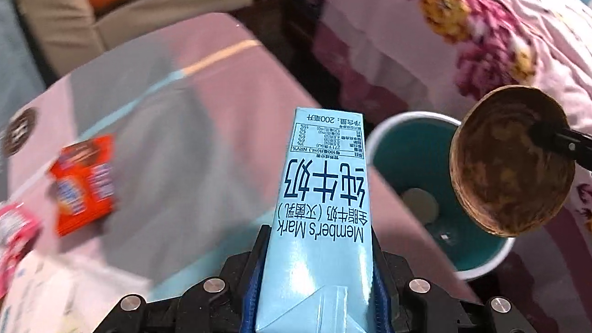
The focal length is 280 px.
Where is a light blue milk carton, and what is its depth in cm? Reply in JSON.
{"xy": [322, 227], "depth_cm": 9.9}
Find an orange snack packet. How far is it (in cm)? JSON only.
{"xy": [84, 182], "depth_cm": 17.5}
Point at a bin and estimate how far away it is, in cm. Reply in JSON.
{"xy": [394, 150], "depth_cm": 40.7}
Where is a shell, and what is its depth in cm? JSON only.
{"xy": [511, 161], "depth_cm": 17.7}
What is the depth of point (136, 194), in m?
0.215
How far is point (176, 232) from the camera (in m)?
0.204
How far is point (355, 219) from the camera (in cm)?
10.3
